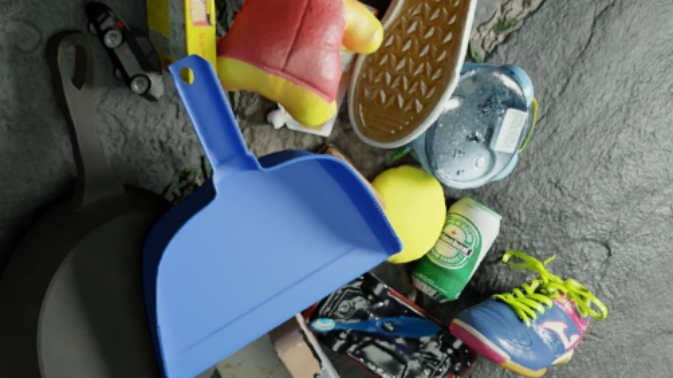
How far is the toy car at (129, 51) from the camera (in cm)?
96.7
